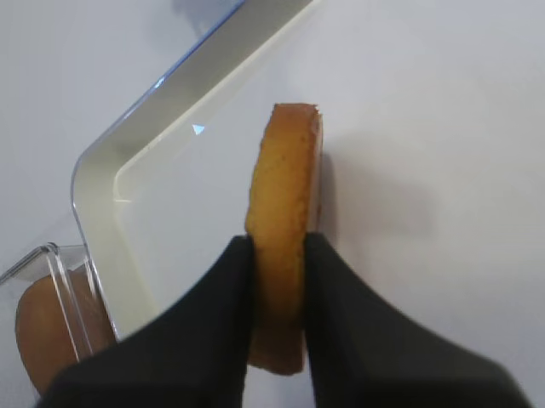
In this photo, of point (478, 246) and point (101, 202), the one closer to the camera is point (478, 246).
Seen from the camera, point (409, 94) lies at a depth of seventeen centimetres.
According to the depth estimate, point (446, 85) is seventeen centimetres from the camera.
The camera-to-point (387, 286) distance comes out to eighteen centimetres.
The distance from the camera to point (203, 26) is twenty-four centimetres.
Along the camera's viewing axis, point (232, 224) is twenty-three centimetres out.
